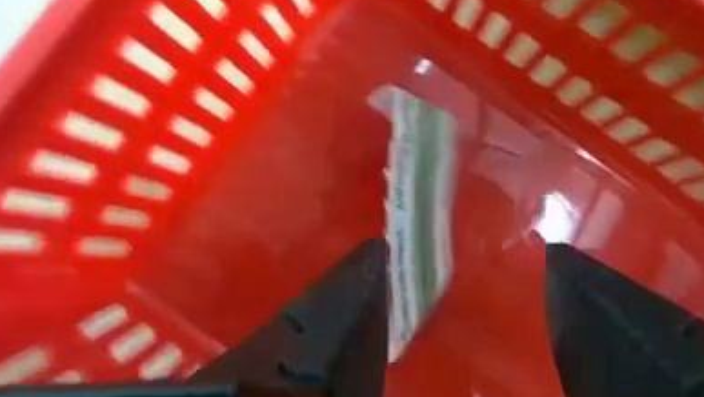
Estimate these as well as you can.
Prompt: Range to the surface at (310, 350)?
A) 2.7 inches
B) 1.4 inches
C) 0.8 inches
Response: A) 2.7 inches

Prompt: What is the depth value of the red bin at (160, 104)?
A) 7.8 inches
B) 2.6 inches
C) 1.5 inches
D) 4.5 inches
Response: D) 4.5 inches

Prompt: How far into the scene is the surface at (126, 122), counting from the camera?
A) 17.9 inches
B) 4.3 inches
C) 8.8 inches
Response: B) 4.3 inches

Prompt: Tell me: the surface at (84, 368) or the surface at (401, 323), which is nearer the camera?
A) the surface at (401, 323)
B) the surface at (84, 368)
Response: B) the surface at (84, 368)

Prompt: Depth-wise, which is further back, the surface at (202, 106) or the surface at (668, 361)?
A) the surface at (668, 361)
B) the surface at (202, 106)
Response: B) the surface at (202, 106)

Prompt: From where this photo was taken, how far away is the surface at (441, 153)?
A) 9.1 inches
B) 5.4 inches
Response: B) 5.4 inches

